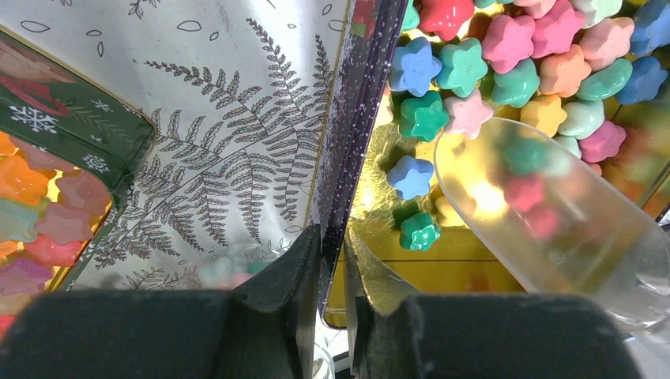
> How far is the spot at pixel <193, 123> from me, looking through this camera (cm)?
14.9 cm
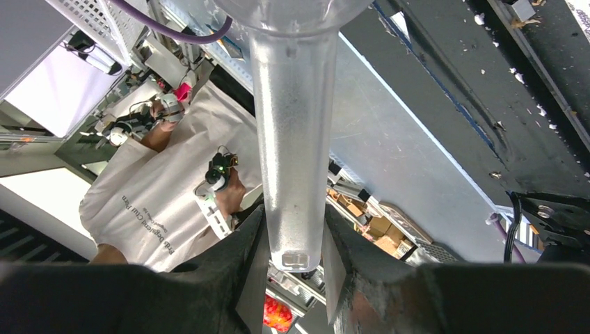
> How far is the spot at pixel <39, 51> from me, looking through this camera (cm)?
159.4 cm
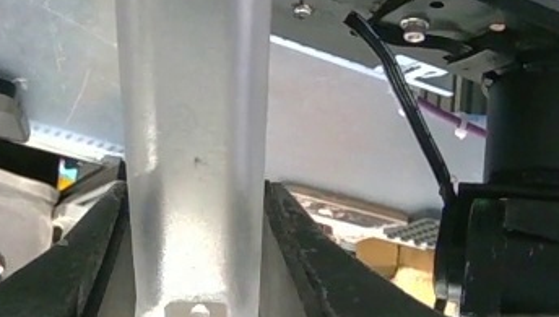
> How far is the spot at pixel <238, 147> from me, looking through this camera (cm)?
10.5 cm
